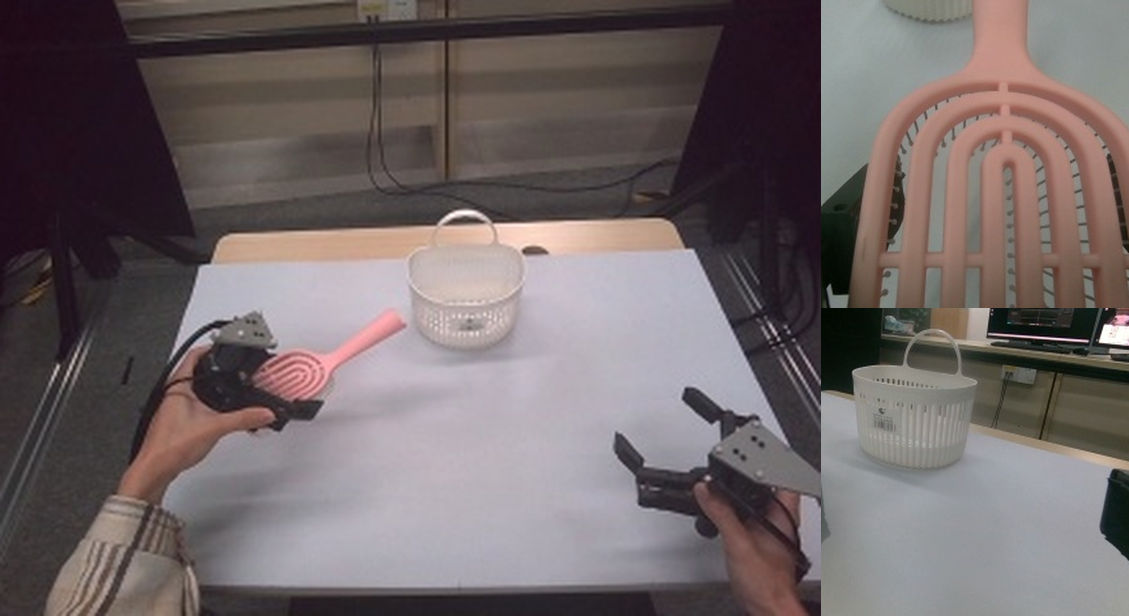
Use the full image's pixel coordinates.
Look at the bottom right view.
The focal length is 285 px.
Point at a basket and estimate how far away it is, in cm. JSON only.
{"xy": [914, 420], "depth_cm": 31.4}
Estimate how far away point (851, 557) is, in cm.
21.5
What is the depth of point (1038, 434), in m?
1.514
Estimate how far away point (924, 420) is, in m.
0.315
